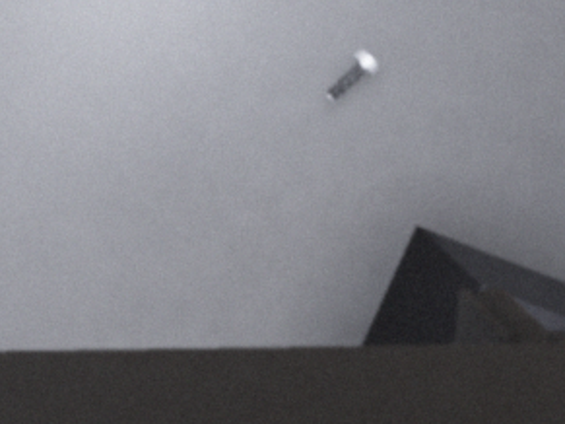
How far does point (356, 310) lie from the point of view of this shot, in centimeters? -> Maybe 28.1 cm.
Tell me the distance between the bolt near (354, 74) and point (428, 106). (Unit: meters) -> Straight line: 0.036 m.
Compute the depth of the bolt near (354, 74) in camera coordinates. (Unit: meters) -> It's about 0.248 m away.
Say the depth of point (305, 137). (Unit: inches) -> 10.3 in.
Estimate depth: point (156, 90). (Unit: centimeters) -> It's about 25.1 cm away.
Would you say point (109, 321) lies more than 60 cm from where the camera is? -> no
